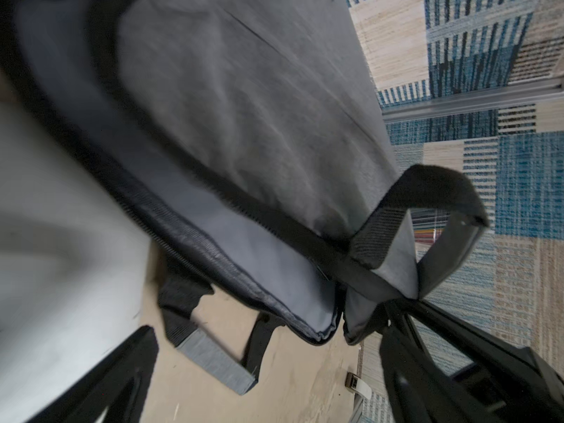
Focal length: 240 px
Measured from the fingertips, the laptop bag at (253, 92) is 0.102 meters away.
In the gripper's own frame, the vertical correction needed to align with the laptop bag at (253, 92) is 0.082 meters up.
